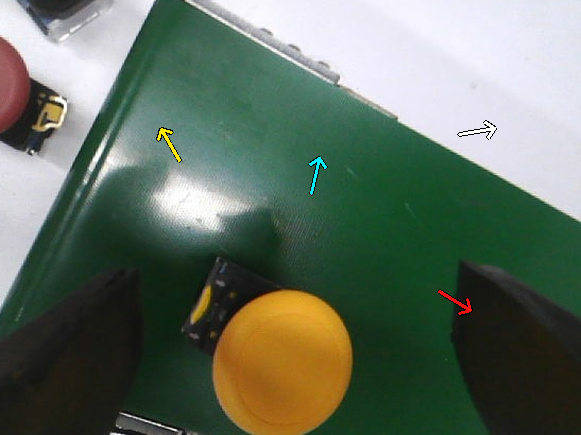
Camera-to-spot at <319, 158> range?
Close to 21.6 centimetres.
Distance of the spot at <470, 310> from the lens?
About 10.6 centimetres.
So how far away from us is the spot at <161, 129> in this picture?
About 19.7 centimetres from the camera.
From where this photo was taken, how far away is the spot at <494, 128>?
Maybe 31.7 centimetres.
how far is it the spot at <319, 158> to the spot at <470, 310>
Roughly 12.1 centimetres in a straight line.
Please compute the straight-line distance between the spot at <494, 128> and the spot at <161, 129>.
Straight line: 21.3 centimetres.
